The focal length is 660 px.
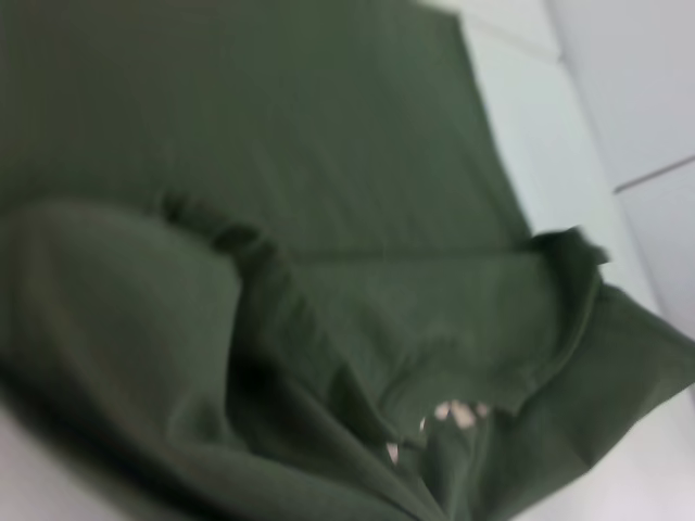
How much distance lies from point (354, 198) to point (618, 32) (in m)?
0.621

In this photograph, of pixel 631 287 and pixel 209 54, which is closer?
pixel 209 54

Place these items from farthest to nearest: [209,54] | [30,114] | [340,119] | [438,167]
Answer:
[438,167] → [340,119] → [209,54] → [30,114]

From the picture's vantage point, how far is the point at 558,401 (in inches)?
20.57

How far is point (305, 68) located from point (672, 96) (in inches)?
23.56

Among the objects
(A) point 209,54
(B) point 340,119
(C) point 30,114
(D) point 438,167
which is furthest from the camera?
(D) point 438,167

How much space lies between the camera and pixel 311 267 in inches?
14.98

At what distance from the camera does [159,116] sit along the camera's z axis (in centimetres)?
33.4

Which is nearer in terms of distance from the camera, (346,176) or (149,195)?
(149,195)

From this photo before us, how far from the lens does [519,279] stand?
0.584 m

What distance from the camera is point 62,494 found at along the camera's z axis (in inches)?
9.35

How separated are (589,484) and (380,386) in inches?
10.71

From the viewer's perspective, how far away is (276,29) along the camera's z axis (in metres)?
0.445

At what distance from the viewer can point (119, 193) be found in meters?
0.298

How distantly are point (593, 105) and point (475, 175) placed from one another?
1.326 ft

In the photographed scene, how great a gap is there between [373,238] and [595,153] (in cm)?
59.0

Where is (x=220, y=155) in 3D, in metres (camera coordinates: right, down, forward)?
(-0.065, -0.059, 0.359)

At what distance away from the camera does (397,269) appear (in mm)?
448

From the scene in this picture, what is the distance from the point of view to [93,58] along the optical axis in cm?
31.5

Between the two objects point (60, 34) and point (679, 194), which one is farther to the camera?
point (679, 194)

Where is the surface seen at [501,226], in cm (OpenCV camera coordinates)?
(14.6, -3.5, 60.5)

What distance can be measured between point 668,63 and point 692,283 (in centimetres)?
28.3

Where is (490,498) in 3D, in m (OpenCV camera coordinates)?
(0.097, 0.152, 0.431)
